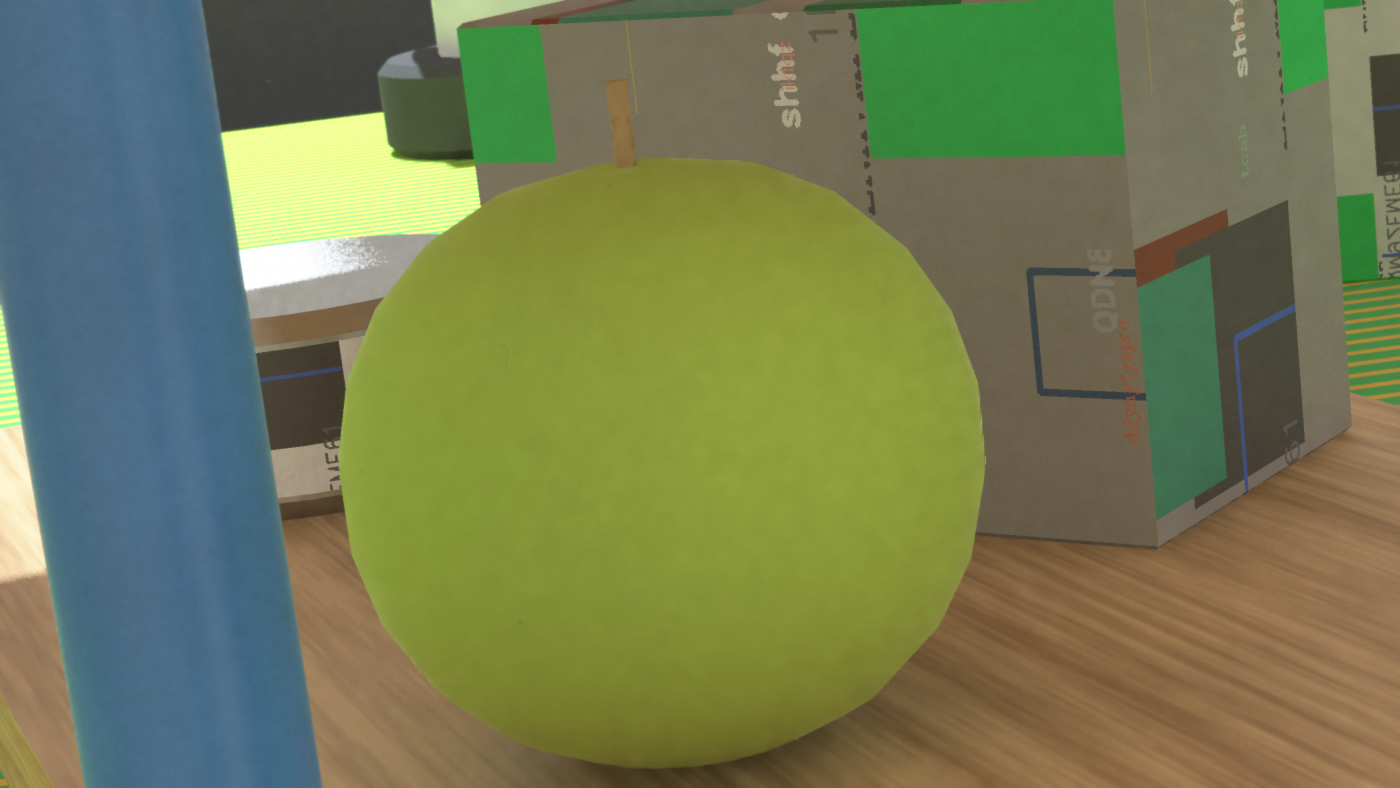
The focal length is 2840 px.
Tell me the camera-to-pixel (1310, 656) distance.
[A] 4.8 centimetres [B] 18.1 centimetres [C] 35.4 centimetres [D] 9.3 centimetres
[C] 35.4 centimetres
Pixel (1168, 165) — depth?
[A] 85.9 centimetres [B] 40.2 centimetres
[B] 40.2 centimetres
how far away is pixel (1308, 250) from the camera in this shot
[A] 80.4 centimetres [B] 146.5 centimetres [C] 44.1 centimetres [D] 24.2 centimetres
[C] 44.1 centimetres
